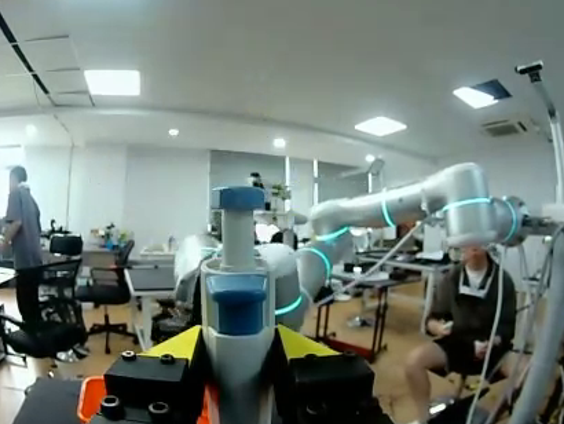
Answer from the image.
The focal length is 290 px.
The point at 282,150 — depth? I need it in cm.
556.4
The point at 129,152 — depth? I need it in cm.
458.4
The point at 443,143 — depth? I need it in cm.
499.0
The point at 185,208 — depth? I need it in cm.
499.9
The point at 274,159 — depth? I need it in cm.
589.1
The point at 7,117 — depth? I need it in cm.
239.7
